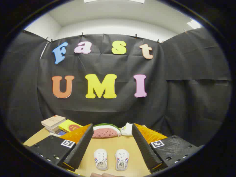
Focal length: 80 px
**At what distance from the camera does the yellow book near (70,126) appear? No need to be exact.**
54 centimeters

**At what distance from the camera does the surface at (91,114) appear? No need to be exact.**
80 centimeters

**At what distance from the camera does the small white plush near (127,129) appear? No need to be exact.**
58 centimeters

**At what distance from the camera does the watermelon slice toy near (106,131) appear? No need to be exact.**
55 centimeters

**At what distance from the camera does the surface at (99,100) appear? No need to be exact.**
84 centimeters

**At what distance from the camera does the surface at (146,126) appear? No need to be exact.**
88 centimeters

